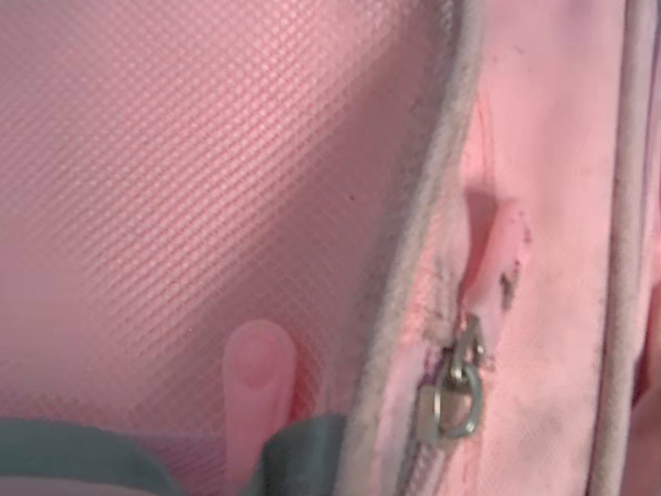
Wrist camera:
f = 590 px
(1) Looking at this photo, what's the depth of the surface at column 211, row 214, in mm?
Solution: About 104mm from the camera.
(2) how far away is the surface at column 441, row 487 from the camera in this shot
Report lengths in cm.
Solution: 10cm, roughly.
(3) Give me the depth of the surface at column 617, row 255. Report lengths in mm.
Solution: The camera is 102mm from the surface at column 617, row 255.
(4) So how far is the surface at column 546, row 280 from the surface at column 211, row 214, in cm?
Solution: 6cm
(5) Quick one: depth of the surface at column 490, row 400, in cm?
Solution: The depth is 10cm.
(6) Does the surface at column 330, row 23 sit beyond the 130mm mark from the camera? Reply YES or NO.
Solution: NO
